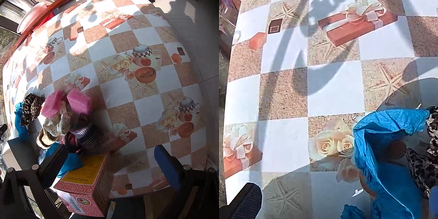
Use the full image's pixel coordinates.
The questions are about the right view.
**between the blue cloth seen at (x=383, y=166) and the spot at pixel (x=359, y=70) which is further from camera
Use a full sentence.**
Of the blue cloth seen at (x=383, y=166) and the spot at pixel (x=359, y=70), the camera is farther from the spot at pixel (x=359, y=70).

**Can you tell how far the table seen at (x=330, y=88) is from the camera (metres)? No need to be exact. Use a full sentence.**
Seen from the camera, the table seen at (x=330, y=88) lies at a depth of 0.23 metres.

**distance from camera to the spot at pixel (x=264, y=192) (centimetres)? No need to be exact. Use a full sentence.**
The range from the camera to the spot at pixel (x=264, y=192) is 23 centimetres.

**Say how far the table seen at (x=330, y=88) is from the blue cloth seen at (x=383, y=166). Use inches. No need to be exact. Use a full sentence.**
The straight-line distance between the table seen at (x=330, y=88) and the blue cloth seen at (x=383, y=166) is 4 inches.

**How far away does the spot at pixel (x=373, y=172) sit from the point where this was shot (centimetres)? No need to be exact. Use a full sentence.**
The spot at pixel (x=373, y=172) appears at a camera distance of 17 centimetres.

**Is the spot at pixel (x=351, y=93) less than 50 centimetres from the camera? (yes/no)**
Yes

